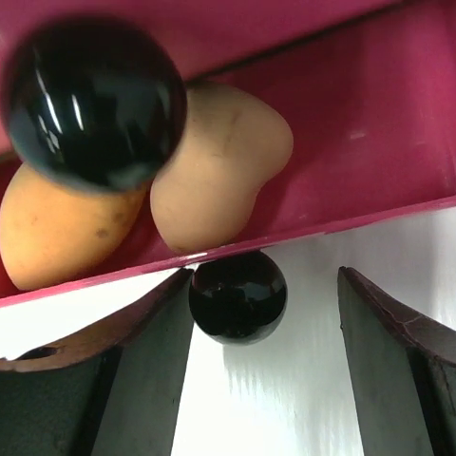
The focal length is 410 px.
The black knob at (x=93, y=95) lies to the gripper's left.
